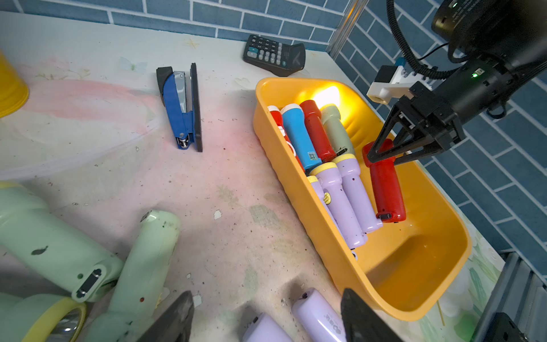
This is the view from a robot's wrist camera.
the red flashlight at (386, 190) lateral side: right
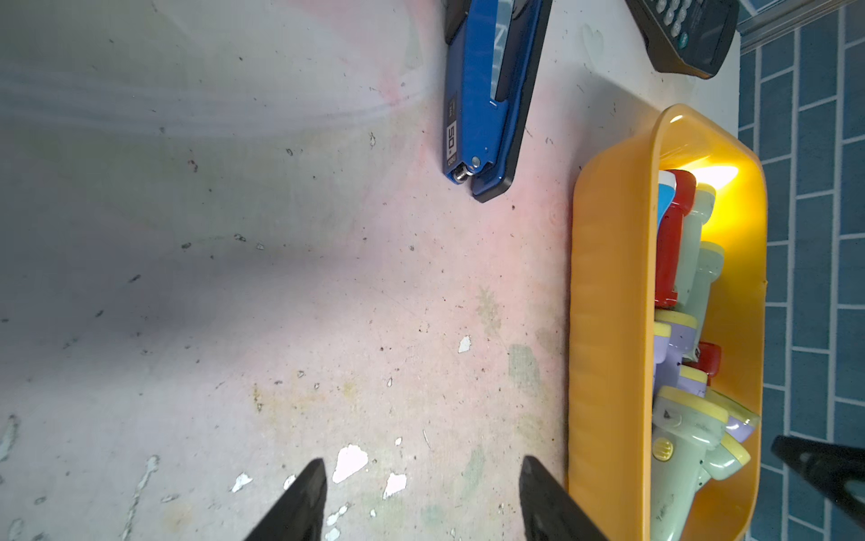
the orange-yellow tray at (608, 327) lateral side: right
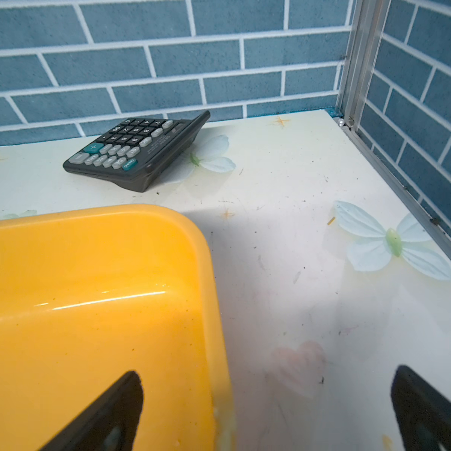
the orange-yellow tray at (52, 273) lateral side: left
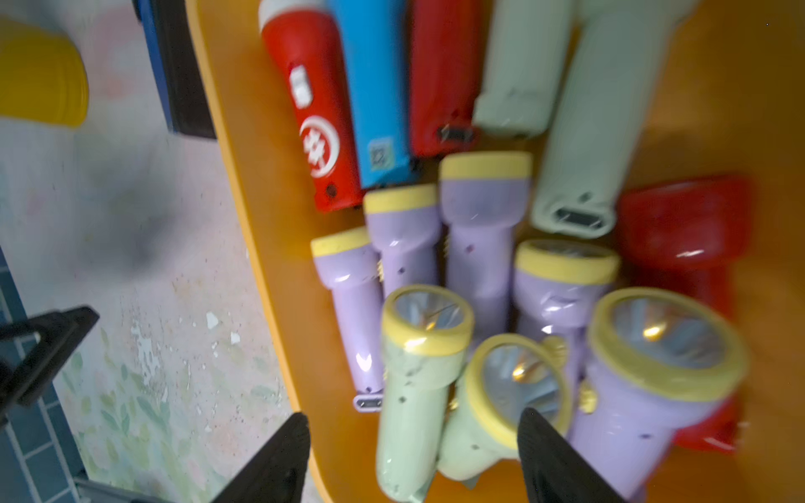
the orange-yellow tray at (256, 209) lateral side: left
